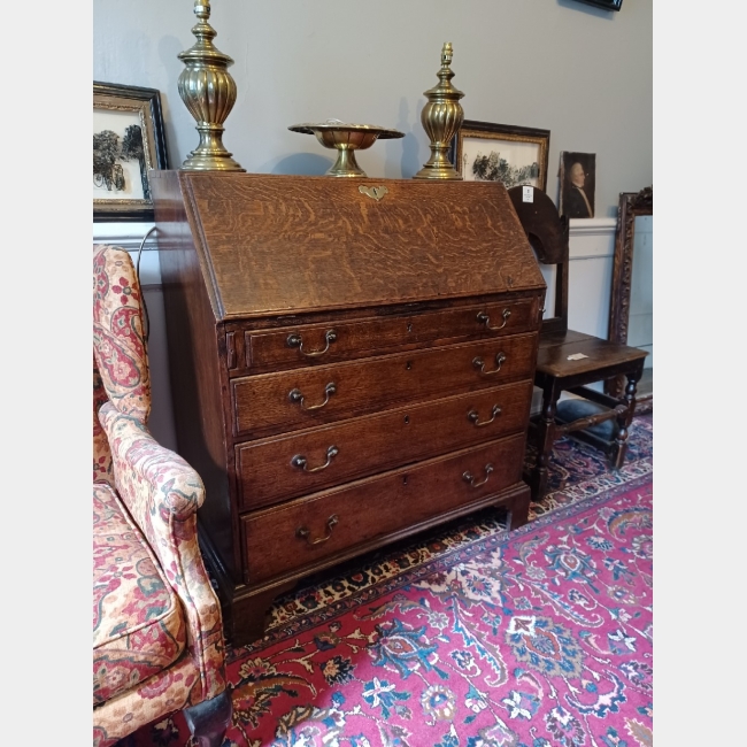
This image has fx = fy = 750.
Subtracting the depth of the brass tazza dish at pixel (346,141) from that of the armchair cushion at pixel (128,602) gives -0.51 metres.
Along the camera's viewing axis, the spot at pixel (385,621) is 1.90 metres out.
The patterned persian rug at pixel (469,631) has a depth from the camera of 1.88 metres.
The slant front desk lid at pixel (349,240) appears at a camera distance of 1.77 metres.
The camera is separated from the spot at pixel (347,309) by 1.70 metres.
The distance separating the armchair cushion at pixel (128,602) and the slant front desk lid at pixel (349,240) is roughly 0.92 metres.
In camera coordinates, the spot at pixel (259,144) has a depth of 2.08 metres.
